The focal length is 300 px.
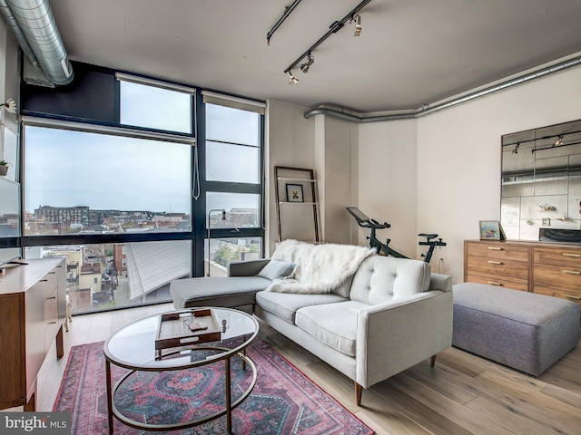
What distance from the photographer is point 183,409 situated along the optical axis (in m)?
1.76

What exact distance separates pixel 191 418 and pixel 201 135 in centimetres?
338

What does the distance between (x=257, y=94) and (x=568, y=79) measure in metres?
3.61

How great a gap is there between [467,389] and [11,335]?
8.61 ft

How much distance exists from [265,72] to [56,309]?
3.18m

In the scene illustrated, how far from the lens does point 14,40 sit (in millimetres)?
2871

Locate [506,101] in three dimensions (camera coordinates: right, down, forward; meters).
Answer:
(2.65, -1.43, 3.70)

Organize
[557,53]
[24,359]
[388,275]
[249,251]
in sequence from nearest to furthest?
1. [24,359]
2. [388,275]
3. [557,53]
4. [249,251]

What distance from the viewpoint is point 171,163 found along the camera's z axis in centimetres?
397

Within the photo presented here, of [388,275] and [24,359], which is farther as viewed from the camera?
[388,275]

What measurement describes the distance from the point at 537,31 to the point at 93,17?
13.1 feet

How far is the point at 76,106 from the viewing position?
338 cm

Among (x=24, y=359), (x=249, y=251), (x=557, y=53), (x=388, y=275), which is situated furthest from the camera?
(x=249, y=251)

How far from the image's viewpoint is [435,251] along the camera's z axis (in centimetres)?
453

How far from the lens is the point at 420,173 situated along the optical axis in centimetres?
471

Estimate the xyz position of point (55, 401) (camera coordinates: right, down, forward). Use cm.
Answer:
(-143, 112, 183)

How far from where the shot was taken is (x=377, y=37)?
2908 mm

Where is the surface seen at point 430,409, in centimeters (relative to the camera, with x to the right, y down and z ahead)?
(82, 112, 175)

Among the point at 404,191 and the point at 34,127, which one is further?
the point at 404,191

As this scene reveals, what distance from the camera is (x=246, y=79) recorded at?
3.82m

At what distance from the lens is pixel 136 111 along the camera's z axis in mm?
3730

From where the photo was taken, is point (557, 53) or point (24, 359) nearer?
point (24, 359)

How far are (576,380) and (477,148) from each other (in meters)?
2.86
